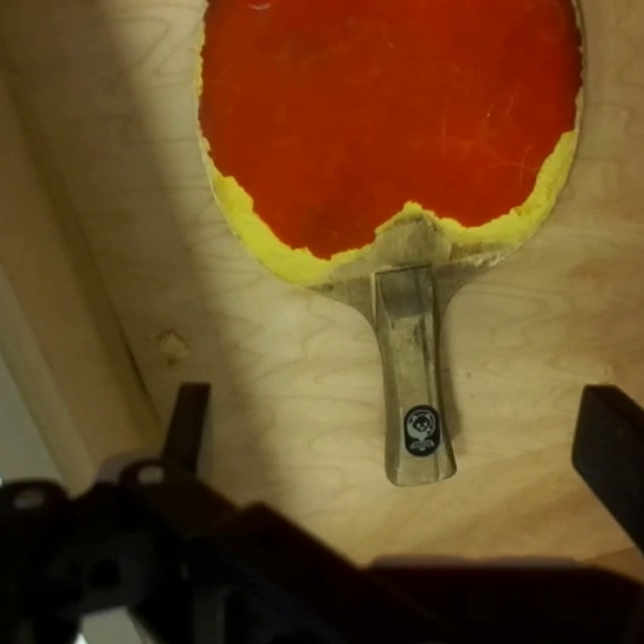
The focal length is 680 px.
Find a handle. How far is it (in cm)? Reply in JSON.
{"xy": [422, 462], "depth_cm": 30.6}
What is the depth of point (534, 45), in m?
0.26
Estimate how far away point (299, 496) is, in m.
0.33
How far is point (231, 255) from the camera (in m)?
0.28
